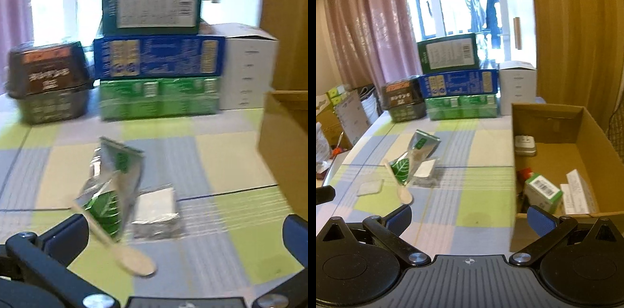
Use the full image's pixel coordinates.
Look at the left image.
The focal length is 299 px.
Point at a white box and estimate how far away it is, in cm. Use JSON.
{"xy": [248, 70], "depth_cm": 65.2}
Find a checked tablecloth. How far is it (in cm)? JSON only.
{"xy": [224, 169], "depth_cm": 52.1}
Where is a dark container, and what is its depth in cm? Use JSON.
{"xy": [49, 77], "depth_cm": 54.5}
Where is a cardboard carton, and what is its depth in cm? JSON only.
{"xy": [292, 146], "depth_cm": 43.0}
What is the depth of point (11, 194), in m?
0.427
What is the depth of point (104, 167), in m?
0.442
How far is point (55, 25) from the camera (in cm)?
153.3
